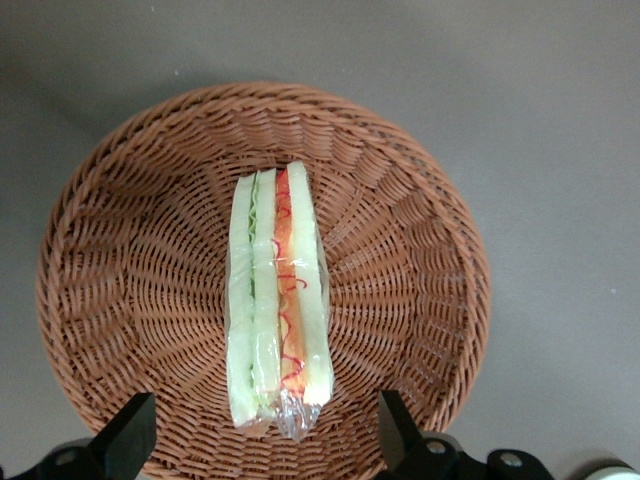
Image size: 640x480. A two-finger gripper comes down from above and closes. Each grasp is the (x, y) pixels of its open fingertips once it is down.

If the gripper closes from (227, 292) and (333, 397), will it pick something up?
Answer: No

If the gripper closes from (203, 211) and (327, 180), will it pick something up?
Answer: No

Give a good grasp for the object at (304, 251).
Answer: [[203, 357], [358, 315]]

